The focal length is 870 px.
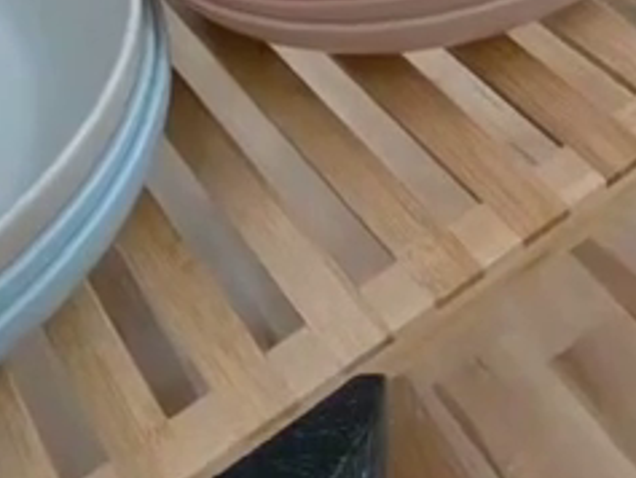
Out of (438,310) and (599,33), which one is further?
(599,33)

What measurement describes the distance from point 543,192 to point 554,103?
3.1cm

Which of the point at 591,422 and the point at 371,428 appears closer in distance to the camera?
the point at 371,428

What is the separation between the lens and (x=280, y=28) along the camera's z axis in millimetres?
239

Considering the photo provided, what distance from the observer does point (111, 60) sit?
26.4cm

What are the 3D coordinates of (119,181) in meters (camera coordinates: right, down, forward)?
(-0.045, -0.013, 0.216)

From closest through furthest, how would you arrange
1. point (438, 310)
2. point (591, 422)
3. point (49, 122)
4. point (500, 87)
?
point (438, 310) < point (500, 87) < point (49, 122) < point (591, 422)

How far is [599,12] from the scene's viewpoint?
0.248 m

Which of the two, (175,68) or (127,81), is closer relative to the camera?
(127,81)

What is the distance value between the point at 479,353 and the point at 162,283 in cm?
19.0

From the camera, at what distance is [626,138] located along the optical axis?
220 mm

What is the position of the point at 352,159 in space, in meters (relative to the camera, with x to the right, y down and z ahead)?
(0.010, -0.022, 0.243)

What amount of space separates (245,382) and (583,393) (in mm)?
198

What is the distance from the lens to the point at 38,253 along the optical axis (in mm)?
202

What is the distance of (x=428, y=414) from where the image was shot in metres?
0.374

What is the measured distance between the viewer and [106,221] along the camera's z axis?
0.214 meters

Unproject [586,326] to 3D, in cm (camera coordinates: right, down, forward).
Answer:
(12.0, 3.9, 37.6)

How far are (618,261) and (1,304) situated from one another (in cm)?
27.9

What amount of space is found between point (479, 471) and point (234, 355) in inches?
6.87

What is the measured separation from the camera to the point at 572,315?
38.1 centimetres

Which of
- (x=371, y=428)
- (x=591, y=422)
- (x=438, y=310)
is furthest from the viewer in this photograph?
(x=591, y=422)

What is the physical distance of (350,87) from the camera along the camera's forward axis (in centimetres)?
26.3

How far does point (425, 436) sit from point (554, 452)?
55 millimetres
